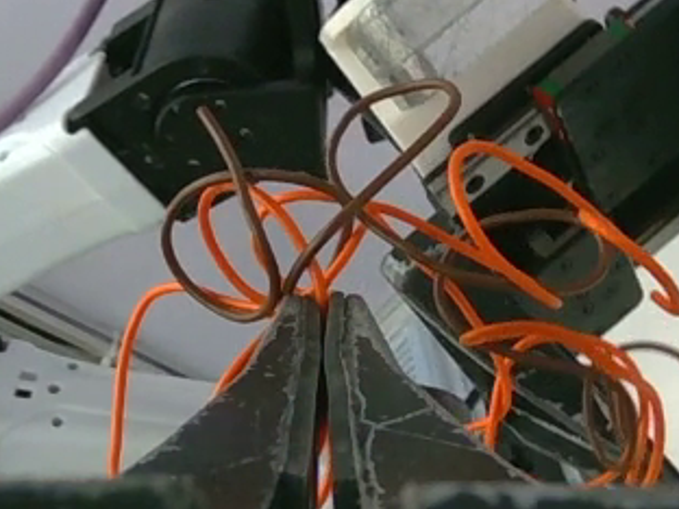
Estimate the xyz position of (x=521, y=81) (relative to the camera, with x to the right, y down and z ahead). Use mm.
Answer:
(46, -44, 237)

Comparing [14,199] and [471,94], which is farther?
[14,199]

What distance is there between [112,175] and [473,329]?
0.501 ft

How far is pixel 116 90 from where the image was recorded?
306mm

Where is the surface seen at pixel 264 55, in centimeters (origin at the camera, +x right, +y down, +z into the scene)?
(-2.5, -6.5, 30.6)

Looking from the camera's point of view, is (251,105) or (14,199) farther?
(14,199)

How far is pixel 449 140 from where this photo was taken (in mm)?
246

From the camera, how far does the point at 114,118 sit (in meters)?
0.31

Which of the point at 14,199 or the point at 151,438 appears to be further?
the point at 151,438

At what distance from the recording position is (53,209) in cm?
34.6

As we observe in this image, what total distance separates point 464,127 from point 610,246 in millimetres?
60

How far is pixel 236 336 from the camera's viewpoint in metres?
0.85

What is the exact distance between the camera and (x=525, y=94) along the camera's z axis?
23.9 cm

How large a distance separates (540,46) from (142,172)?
15.3 centimetres

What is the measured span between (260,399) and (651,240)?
22.6 centimetres

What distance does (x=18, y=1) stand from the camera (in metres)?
0.65

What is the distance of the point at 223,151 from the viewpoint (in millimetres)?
292
